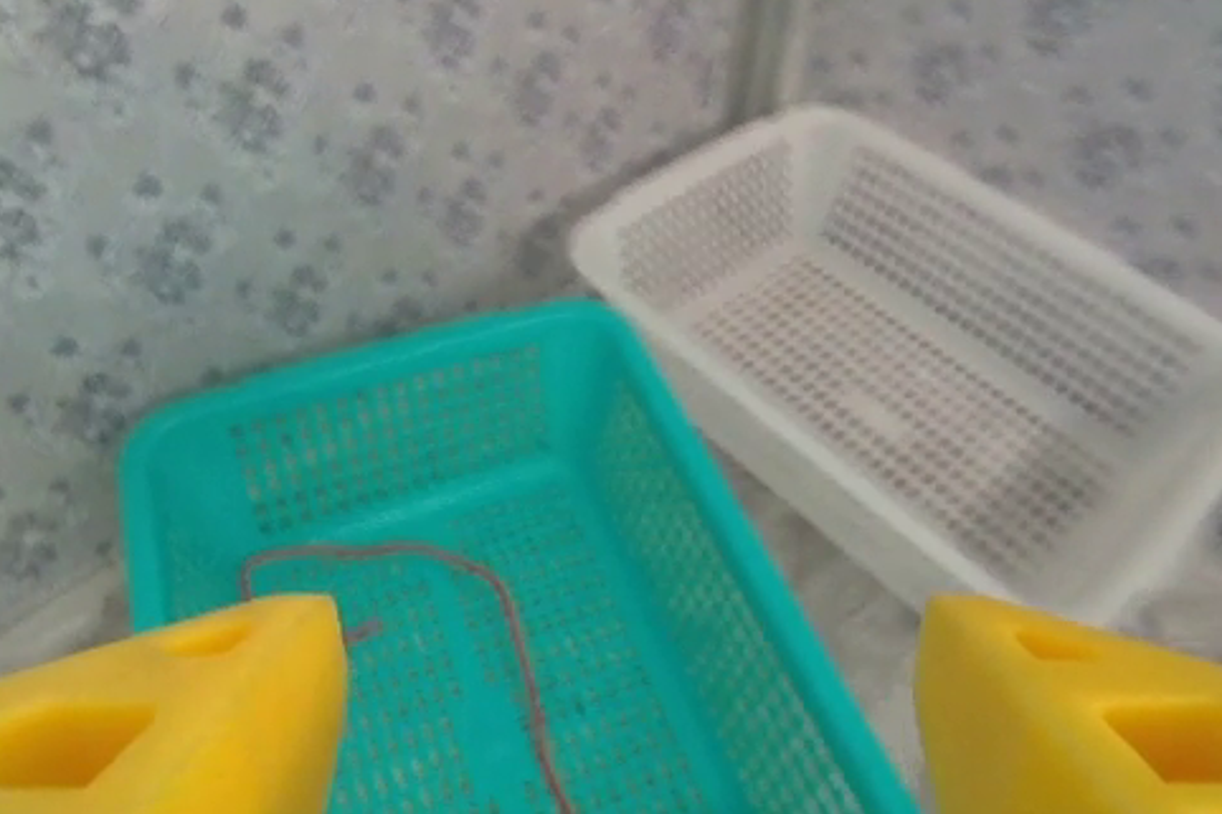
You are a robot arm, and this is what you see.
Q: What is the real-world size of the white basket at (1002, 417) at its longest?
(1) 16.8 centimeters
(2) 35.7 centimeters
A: 2
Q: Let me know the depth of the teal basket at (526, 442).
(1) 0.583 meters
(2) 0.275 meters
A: 1
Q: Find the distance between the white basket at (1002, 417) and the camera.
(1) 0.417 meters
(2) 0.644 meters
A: 2
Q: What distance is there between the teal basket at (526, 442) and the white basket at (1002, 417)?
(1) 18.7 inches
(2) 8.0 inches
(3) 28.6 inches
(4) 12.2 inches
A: 4
